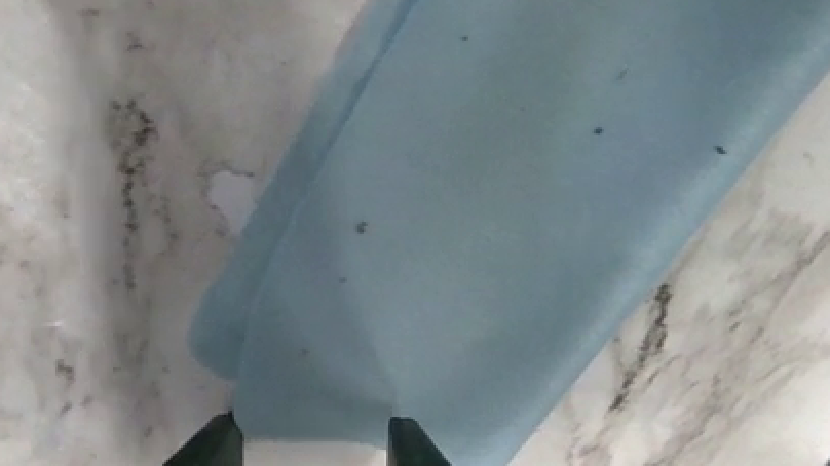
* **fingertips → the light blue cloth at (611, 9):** 86 mm
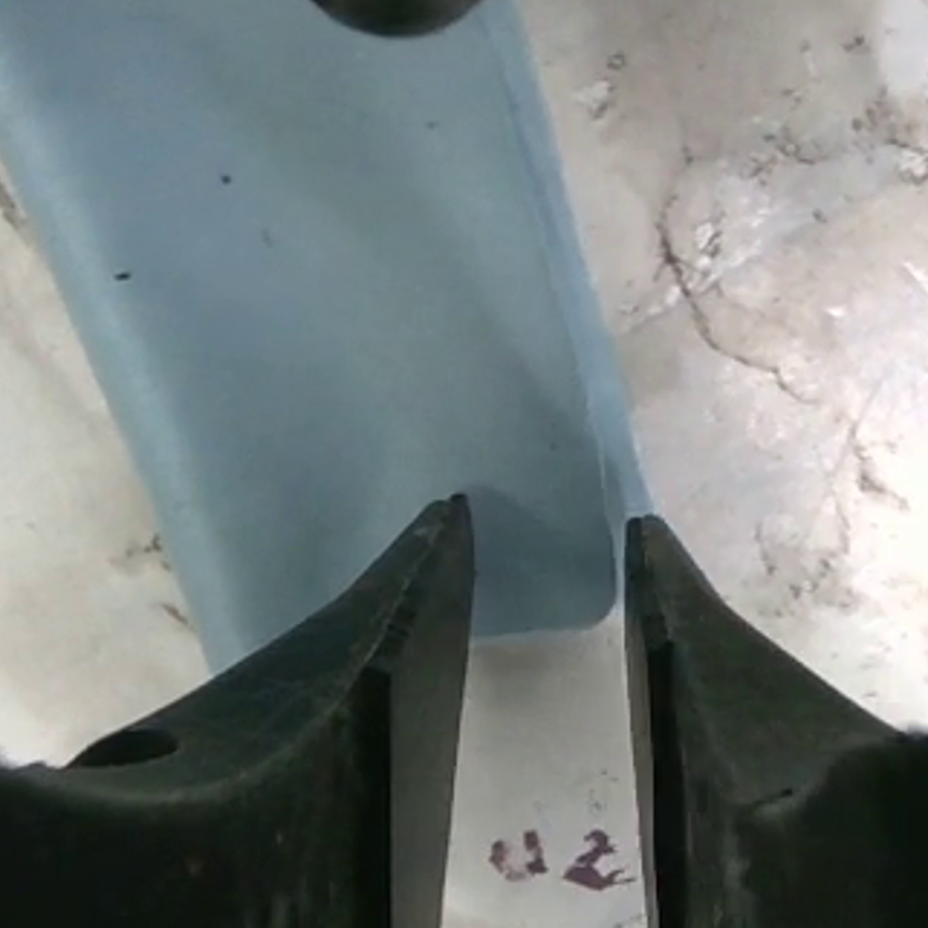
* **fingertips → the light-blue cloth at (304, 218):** 53 mm
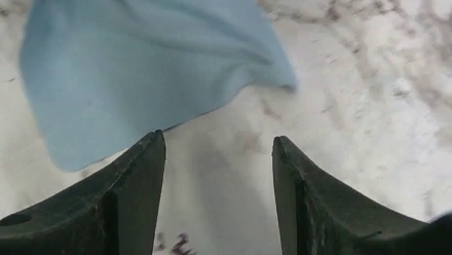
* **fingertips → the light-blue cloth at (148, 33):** 73 mm
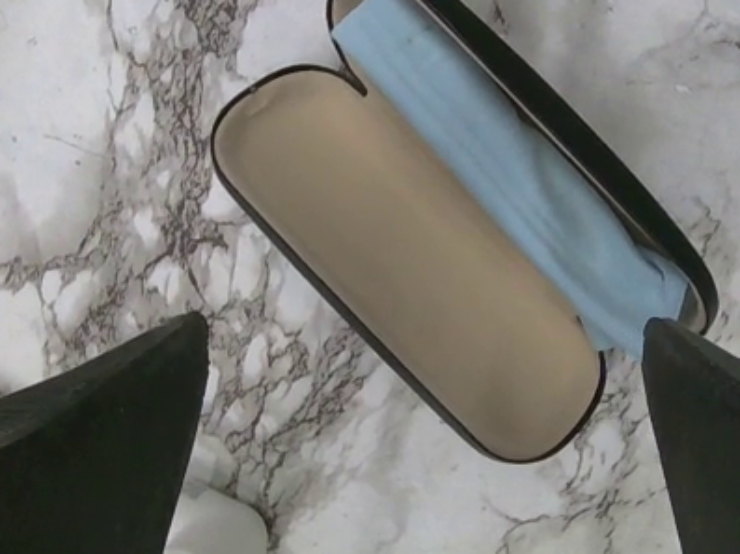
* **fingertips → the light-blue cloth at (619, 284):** 93 mm
